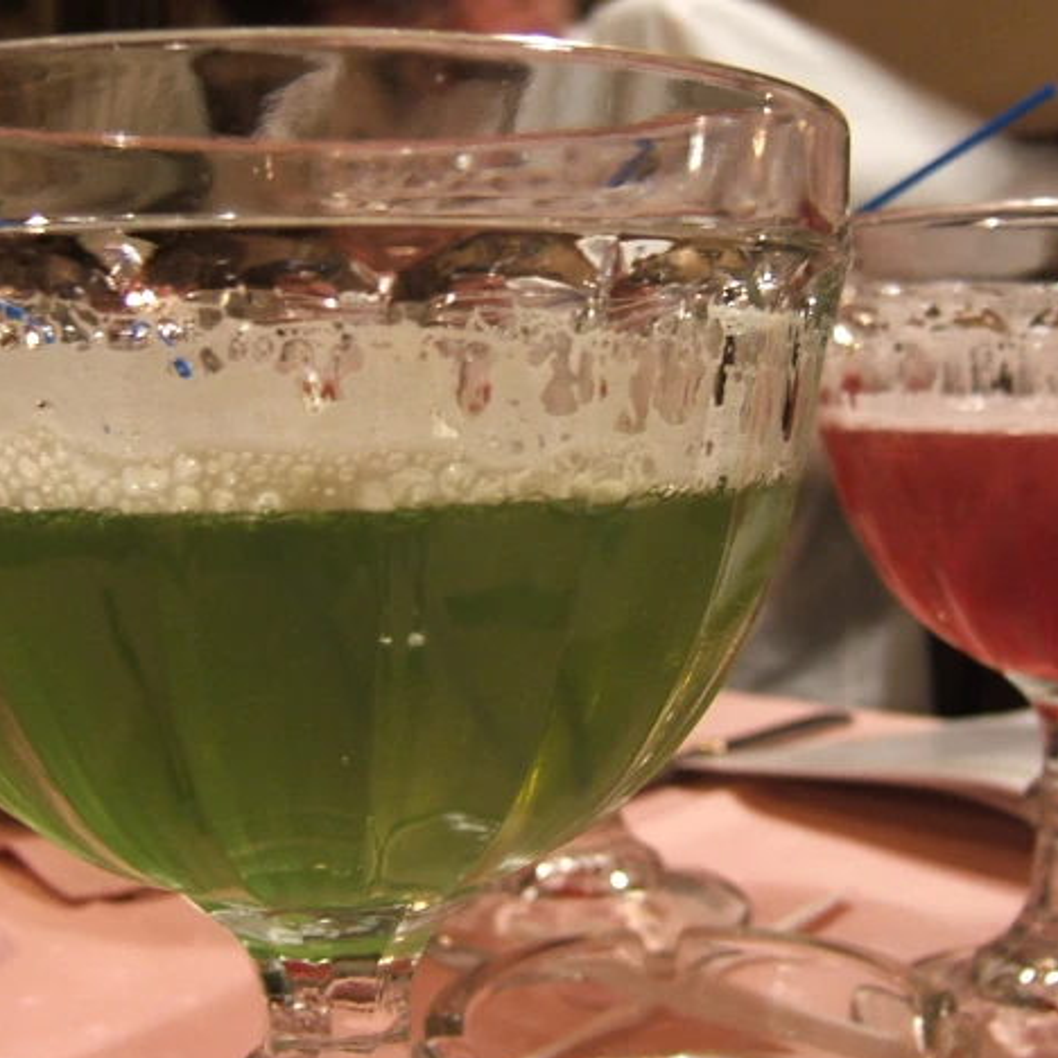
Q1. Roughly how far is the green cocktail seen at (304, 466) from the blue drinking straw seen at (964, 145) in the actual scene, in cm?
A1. 18.6 cm

